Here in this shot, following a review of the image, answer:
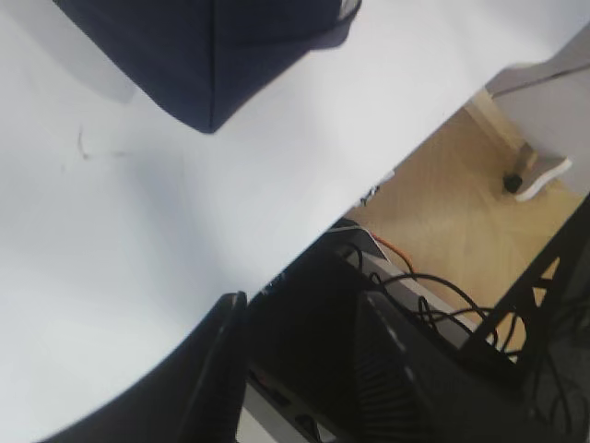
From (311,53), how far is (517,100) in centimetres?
113.9

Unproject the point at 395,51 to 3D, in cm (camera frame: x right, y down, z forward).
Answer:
(8.1, -12.6, 37.1)

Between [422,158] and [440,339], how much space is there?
72.1 centimetres

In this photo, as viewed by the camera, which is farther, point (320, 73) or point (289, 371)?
point (289, 371)

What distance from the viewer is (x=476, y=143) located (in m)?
1.362

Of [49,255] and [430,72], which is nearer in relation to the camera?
[49,255]

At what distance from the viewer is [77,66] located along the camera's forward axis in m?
0.282

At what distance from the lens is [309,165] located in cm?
33.8

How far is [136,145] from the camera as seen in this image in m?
0.294

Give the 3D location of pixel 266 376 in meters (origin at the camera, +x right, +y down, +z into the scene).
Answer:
(-0.046, 0.269, 0.723)

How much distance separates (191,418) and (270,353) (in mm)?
699

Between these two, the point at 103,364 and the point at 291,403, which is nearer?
the point at 103,364

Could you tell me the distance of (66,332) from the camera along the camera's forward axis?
28.1cm

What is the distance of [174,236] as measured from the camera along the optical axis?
30.2cm

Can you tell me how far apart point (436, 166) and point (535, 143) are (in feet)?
0.998

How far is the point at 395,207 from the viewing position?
4.114ft

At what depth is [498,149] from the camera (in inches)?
54.74

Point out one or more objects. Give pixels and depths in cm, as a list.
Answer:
- floor (461, 222): 133.5 cm
